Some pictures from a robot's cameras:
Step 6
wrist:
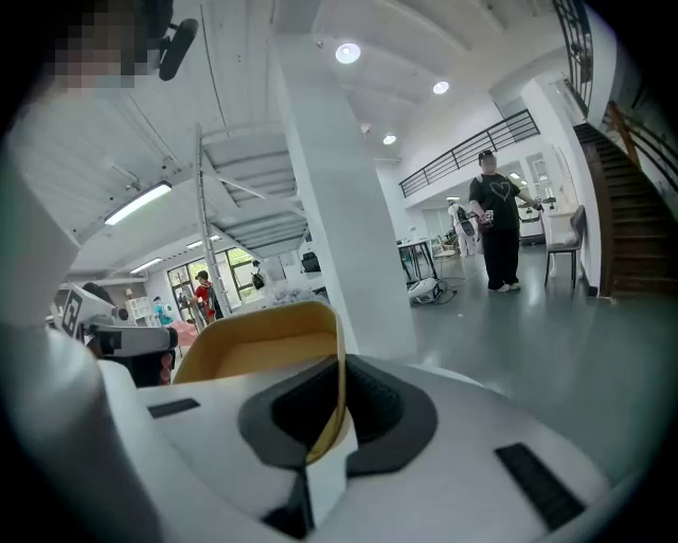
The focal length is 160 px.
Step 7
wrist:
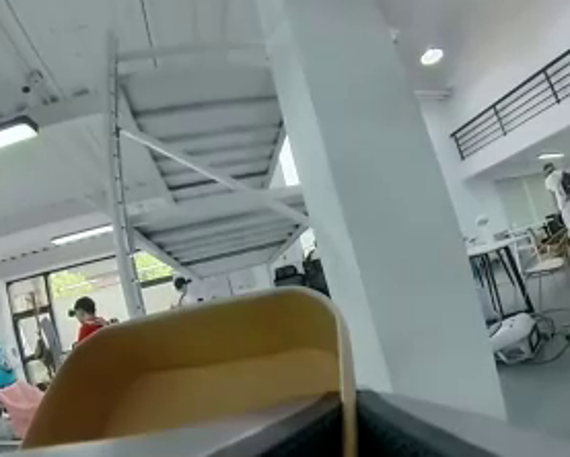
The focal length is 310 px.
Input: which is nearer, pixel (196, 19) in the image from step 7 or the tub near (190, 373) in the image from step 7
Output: the tub near (190, 373) in the image from step 7
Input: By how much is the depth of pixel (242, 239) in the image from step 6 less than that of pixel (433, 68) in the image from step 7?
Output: 177.4 inches
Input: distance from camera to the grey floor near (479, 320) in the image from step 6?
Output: 47.1 inches
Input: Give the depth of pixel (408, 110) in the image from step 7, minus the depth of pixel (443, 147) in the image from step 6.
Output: -127.1 inches
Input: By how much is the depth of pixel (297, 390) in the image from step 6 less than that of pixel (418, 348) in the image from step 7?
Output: 17.5 inches
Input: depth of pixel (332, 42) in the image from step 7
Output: 24.4 inches
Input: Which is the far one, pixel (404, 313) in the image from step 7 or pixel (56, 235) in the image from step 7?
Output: pixel (56, 235) in the image from step 7
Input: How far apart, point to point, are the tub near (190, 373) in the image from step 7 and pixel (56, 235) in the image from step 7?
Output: 183.4 inches
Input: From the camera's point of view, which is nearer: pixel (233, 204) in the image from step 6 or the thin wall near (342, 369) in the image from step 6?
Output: the thin wall near (342, 369) in the image from step 6
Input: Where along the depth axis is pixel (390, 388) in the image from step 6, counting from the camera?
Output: 2.5 inches
